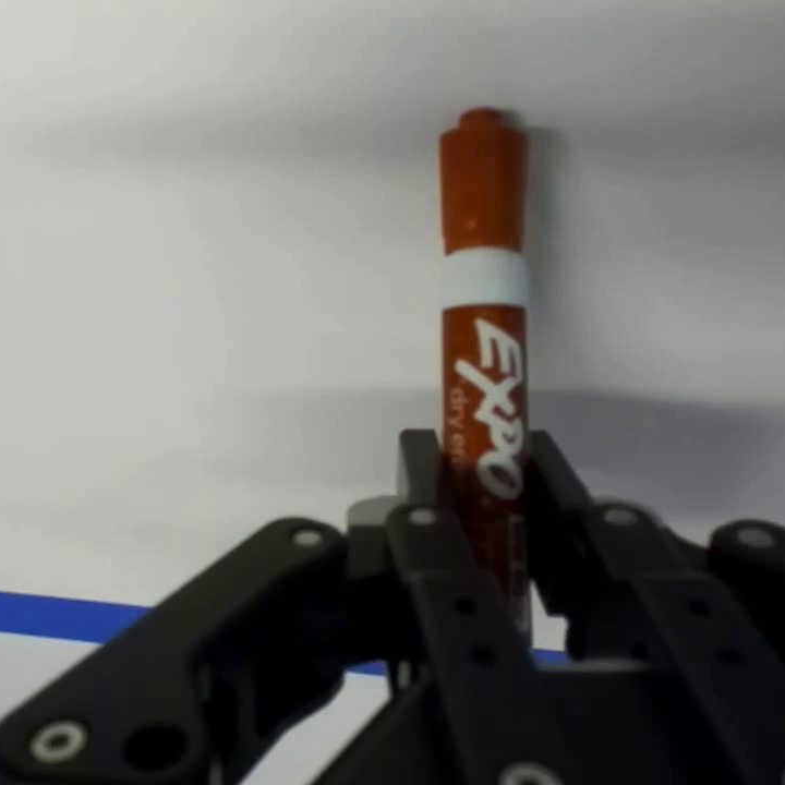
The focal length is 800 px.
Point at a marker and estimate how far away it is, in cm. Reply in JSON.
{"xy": [482, 145], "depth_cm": 15.5}
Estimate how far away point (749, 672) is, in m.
0.086
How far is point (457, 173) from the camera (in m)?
0.157
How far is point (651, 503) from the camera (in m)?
0.213
